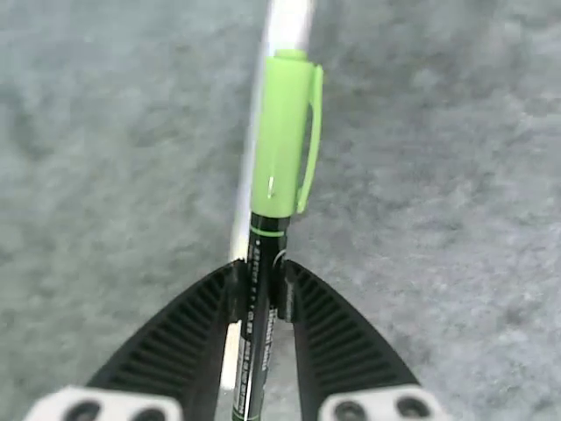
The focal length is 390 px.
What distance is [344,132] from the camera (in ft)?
0.486

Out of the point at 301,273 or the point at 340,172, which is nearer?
the point at 301,273

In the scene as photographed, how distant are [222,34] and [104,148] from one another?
5.7cm

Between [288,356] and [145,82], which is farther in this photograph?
[288,356]

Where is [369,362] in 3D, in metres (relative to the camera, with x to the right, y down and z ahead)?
(0.018, 0.034, 0.088)

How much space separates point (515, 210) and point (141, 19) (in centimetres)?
16.0

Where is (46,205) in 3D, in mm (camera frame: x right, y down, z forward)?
(-87, -2, 142)

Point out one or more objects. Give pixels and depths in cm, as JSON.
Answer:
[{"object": "green pen", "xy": [283, 132], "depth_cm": 10.8}]

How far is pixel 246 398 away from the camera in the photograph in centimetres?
13.5

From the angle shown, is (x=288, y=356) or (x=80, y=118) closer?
(x=80, y=118)

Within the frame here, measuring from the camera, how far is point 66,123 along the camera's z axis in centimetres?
13.6

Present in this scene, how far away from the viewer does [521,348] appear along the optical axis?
182mm

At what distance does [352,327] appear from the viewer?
10.0 cm

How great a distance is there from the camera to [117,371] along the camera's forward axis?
0.082 meters

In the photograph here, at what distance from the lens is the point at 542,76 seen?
0.152 m

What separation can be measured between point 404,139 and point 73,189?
12.3 cm

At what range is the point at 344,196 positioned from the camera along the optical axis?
0.154m

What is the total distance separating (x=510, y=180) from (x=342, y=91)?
7.9 centimetres
